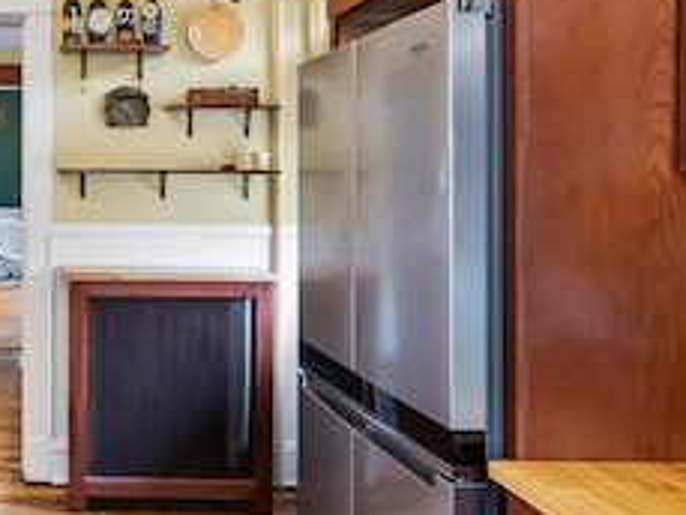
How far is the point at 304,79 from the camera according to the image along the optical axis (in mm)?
2445

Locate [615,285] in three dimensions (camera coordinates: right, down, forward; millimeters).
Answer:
(460, 35, 1773)

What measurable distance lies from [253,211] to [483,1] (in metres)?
2.48

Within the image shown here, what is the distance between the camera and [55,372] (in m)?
3.94

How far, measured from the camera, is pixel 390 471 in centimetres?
200

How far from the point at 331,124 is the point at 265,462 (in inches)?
77.9

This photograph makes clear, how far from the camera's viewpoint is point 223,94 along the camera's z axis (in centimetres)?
382

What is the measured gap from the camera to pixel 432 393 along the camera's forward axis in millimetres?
1801

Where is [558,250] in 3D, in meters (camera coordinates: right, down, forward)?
(0.36, -0.03, 1.74)

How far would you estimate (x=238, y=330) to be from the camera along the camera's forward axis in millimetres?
3755

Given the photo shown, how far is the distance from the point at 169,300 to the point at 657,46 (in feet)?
7.84

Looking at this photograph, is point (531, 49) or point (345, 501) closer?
point (531, 49)

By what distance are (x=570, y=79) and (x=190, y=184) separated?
2493 mm

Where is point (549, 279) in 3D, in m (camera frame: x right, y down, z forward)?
(0.34, 0.03, 1.74)

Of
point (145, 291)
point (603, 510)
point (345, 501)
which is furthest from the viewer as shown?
point (145, 291)

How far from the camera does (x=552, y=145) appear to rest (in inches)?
67.3

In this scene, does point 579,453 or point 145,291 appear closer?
point 579,453

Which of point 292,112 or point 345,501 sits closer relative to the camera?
point 345,501

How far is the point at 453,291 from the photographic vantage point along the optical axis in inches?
67.7

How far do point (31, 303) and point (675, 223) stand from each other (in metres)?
2.87

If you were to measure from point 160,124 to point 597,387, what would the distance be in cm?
257

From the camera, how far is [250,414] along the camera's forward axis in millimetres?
3796

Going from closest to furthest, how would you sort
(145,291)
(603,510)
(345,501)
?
(603,510) < (345,501) < (145,291)
